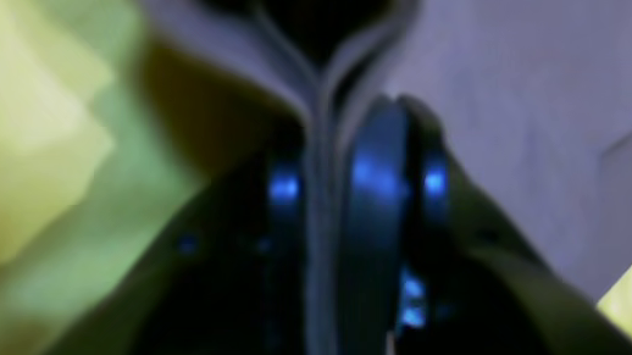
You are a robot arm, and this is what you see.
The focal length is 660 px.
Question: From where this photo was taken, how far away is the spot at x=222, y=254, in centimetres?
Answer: 8.8 centimetres

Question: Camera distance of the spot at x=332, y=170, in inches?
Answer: 3.9 inches

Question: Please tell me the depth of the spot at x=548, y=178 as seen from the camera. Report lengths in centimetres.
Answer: 20.7 centimetres

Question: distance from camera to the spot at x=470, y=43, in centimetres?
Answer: 17.2 centimetres

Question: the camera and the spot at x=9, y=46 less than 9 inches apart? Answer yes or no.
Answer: Yes

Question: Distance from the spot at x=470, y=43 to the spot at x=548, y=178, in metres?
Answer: 0.060 metres

